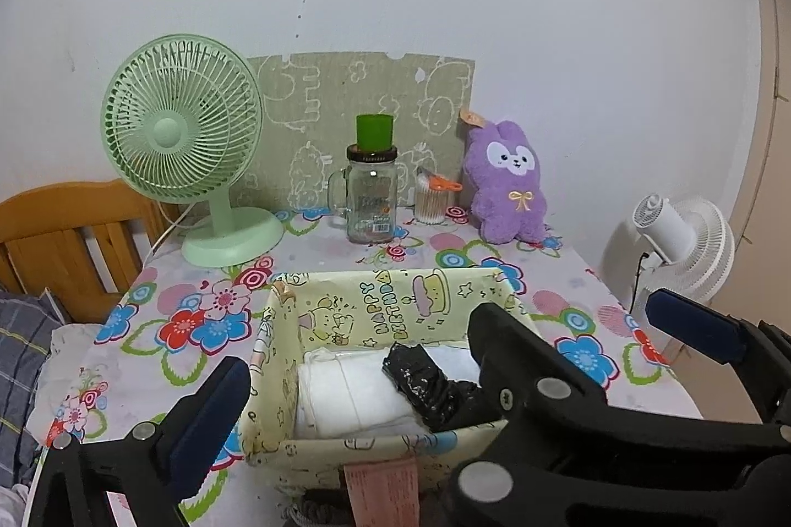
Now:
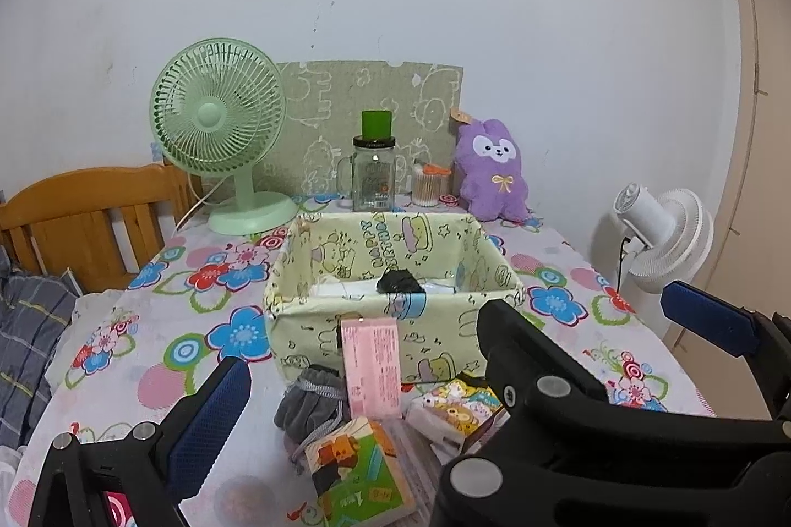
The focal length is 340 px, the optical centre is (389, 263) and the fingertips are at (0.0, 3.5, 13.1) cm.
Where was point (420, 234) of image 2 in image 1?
[435, 295]
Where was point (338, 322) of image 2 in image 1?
[340, 467]
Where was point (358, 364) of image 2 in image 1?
[368, 507]
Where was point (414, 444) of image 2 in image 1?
out of view
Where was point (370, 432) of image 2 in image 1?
out of view
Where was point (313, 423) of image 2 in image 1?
out of view
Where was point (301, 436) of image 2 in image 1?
out of view
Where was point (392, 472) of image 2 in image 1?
out of view
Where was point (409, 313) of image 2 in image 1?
[432, 451]
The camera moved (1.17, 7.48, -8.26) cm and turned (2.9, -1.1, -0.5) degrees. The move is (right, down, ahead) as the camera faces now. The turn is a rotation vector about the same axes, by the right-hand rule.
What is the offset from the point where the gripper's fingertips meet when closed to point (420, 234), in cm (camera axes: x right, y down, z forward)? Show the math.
Match in image 1: (435, 295)
Lens distortion: small
Without the rotation = (435, 295) rotated by (-2.9, 1.1, 0.5) degrees = (442, 313)
Disparity in y = 313 − 234 = 79 px
Pixels from centre = 313 − 263 = 50 px
Depth = (focal length × move down − pixels from centre × move ahead) / disparity = (340 × 7.48 − 50 × (-8.26)) / 79 = (2543.2 − (-413)) / 79 = 2956.2 / 79 = 37.4 cm
Right of the camera = (x − centre x) × depth / focal length = (420 − 389) × 37.4 / 340 = 3.4 cm
Down from the camera = (y − centre y) × depth / focal length = (234 − 263) × 37.4 / 340 = -3.2 cm
Offset = (right, down, depth) − fingertips = (3.4, -3.2, 37.4) − (0.0, 3.5, 13.1) = (3.4, -6.7, 24.3) cm
Is that point where the fingertips would close? no
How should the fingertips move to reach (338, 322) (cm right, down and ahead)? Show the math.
Match in image 1: (340, 467)
Lens distortion: too large to triangulate
Depth ≈ 23.5 cm
Right of the camera = (x − centre x) × depth / focal length = (338 − 389) × 23.5 / 340 = -3.5 cm
Down from the camera = (y − centre y) × depth / focal length = (322 − 263) × 23.5 / 340 = 4.1 cm
Offset = (right, down, depth) − fingertips = (-3.5, 4.1, 23.5) − (0.0, 3.5, 13.1) = (-3.5, 0.6, 10.4) cm
Is that point where the fingertips would close? no
